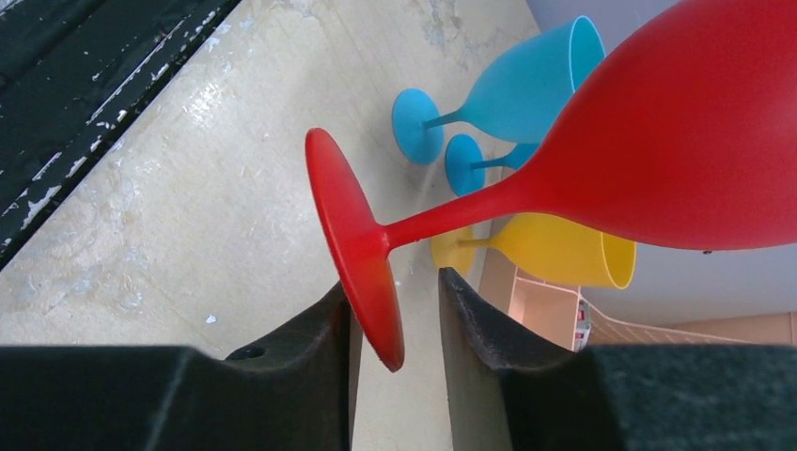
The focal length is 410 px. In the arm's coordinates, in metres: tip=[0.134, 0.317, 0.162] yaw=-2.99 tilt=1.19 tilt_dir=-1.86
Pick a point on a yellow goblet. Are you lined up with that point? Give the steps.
Yellow goblet: at (566, 253)
Where the gripper would land if lowered vertically: (223, 273)
Gap right in the image ≈ 0.201 m
Gap up in the image ≈ 0.015 m
Image right, in the arm's axes = (cos(yaw), sin(yaw)) = (cos(-2.99), sin(-2.99)) = (-0.989, -0.151)
Image up, in the arm's axes = (-sin(yaw), cos(yaw)) = (0.151, -0.989)
Move = gap right × image right + gap up × image up = 0.201 × (-0.989, -0.151) + 0.015 × (0.151, -0.989) = (-0.197, -0.045) m
Target = tip + move = (0.134, 0.317) + (-0.197, -0.045) = (-0.063, 0.272) m
Distance to move = √((-0.197)² + (-0.045)²) = 0.202 m
Lined up (within 0.02 m)? 0.202 ≥ 0.02, so no
